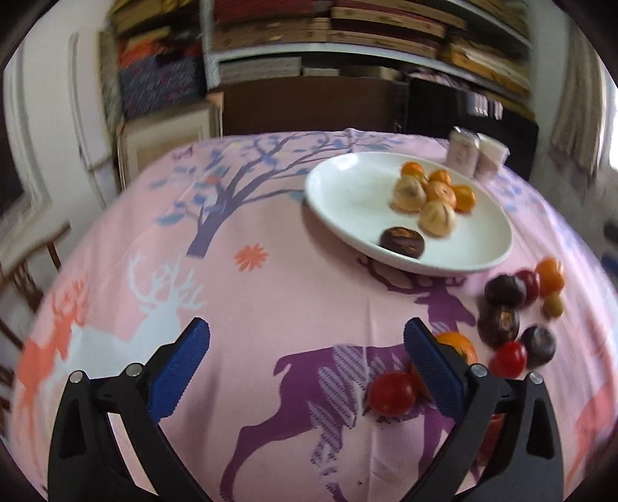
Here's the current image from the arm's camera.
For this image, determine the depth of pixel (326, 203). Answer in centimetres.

25.7 centimeters.

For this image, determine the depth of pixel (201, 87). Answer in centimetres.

90.9 centimeters.

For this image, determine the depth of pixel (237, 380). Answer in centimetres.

13.6 centimeters.

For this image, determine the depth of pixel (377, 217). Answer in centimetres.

25.6 centimeters.

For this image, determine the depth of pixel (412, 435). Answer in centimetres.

10.4 centimeters.

